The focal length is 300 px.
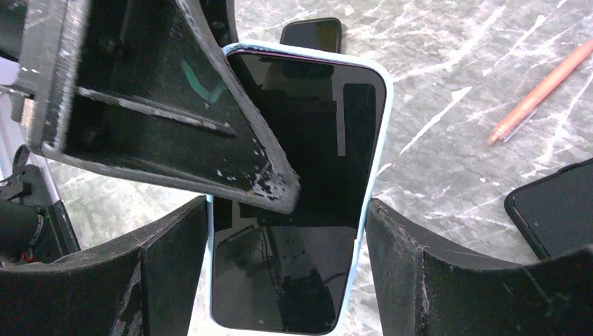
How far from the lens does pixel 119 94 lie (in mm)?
102

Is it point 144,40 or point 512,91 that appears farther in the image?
point 512,91

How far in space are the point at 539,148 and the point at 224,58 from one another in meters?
0.289

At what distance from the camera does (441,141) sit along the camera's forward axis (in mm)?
291

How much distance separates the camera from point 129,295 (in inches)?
2.98

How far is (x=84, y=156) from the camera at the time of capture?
3.81 inches

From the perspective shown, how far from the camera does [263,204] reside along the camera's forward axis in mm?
114

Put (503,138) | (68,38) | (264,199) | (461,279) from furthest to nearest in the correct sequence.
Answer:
(503,138)
(264,199)
(68,38)
(461,279)

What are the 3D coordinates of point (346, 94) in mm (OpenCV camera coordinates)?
(18, -29, 121)

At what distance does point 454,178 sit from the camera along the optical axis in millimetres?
274

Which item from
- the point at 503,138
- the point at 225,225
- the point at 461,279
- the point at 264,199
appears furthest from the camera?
the point at 503,138

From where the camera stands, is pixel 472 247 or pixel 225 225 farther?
pixel 472 247

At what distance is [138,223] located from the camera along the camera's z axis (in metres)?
0.343

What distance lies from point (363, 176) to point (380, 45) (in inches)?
10.69

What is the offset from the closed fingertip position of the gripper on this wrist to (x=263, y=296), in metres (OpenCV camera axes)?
(-0.014, 0.047, 0.004)

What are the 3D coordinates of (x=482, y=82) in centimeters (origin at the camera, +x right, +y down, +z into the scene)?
(18.2, -8.4, 30.3)

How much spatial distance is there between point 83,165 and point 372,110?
104mm

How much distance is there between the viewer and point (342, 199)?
135mm

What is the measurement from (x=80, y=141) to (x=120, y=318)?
0.057m

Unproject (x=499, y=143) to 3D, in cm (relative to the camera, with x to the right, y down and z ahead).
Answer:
(18.1, -2.2, 27.6)

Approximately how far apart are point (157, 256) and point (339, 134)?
8.0 centimetres

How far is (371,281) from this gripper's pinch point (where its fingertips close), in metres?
0.151

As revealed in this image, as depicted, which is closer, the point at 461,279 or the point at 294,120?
the point at 461,279

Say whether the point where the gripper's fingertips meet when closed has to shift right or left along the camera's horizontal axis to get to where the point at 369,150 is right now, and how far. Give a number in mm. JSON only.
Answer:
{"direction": "right", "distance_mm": 34}

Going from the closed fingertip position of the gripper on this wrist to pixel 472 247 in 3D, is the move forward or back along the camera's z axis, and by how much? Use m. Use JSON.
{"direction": "forward", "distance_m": 0.101}

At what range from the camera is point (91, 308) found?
62mm

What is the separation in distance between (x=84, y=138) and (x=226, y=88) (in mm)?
48
